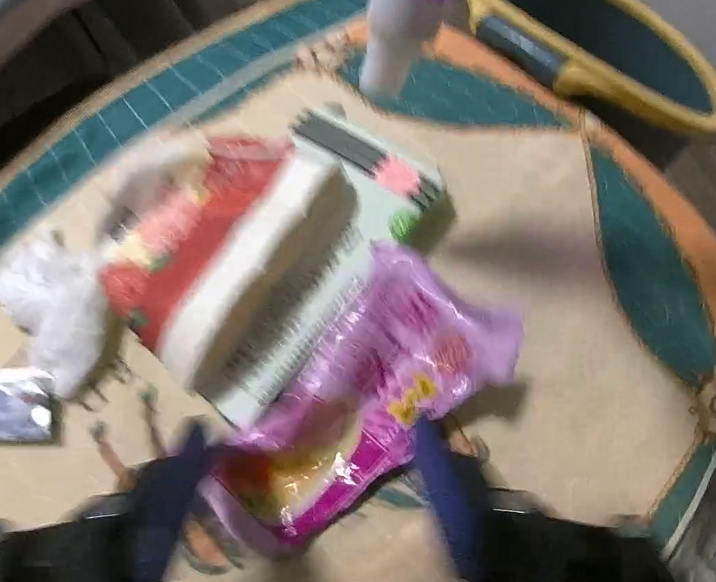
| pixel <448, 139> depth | 8.2 inches |
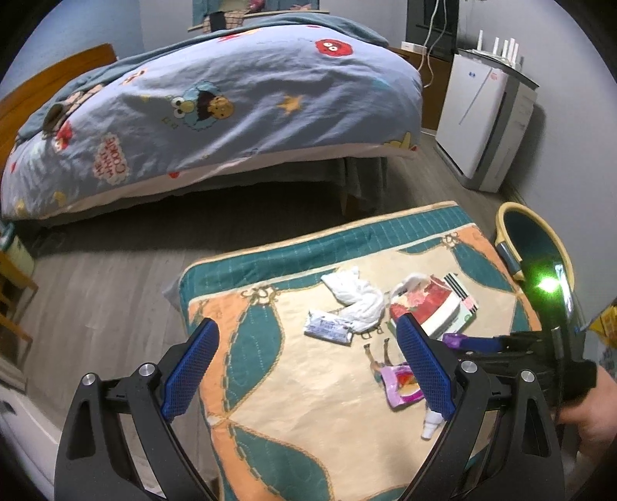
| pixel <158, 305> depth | 21.1 inches |
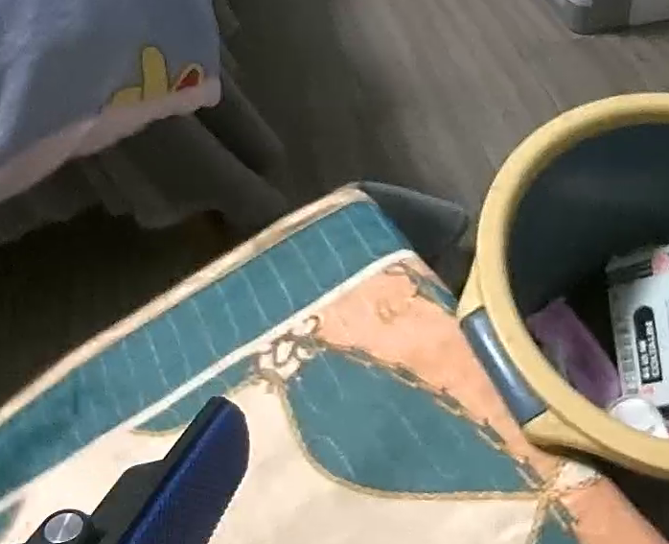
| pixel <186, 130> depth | 20.8 inches |
